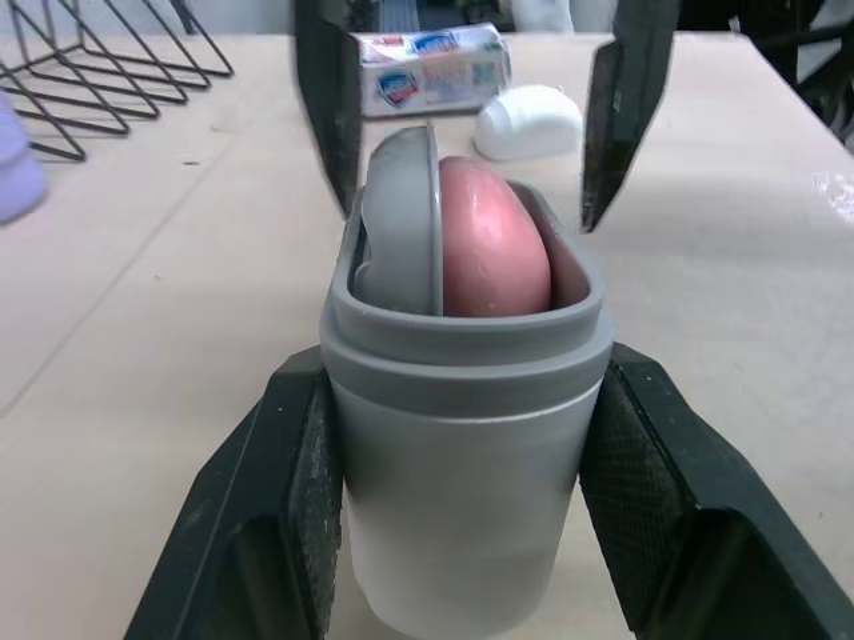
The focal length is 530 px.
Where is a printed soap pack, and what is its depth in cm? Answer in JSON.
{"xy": [435, 68], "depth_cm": 35.1}
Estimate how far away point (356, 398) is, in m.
0.071
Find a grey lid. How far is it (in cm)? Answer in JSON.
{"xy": [399, 220], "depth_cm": 7.1}
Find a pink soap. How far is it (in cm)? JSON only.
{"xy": [491, 239], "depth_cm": 7.6}
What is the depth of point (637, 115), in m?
0.123
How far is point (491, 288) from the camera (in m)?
0.075
